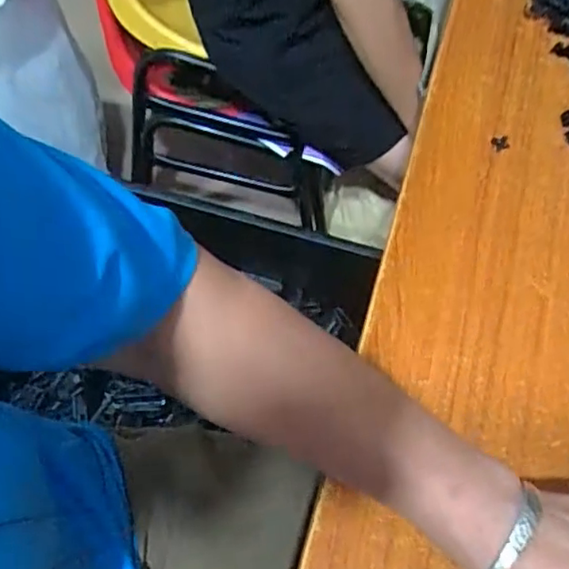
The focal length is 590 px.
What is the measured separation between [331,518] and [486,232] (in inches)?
10.34

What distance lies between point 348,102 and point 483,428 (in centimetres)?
57.0

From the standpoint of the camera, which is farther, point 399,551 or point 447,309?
point 447,309

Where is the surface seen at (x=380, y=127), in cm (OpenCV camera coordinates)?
(13.3, -20.9, 86.3)

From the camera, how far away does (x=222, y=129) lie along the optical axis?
0.938m

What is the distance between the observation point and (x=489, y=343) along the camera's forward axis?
16.48 inches

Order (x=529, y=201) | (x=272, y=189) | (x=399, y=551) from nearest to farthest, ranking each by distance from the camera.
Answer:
(x=399, y=551), (x=529, y=201), (x=272, y=189)

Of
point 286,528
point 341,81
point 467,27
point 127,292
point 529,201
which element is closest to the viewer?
point 127,292

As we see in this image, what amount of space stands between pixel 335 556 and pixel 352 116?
0.657 meters

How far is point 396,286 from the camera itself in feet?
1.448

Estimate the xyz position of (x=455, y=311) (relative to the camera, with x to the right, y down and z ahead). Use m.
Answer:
(0.126, 0.022, 0.434)

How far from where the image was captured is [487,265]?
18.09 inches

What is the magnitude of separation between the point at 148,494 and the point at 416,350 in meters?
0.220

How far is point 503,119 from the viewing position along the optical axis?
0.547 meters

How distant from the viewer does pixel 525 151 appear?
0.530 meters

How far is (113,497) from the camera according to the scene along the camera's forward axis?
39.2 centimetres

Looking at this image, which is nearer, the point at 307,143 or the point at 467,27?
the point at 467,27

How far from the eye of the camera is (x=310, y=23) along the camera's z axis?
2.520ft

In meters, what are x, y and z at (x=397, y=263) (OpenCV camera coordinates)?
(0.086, -0.014, 0.455)

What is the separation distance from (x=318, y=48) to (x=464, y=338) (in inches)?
19.65

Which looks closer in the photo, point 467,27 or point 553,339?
point 553,339

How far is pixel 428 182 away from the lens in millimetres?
508

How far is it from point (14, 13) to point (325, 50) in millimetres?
434
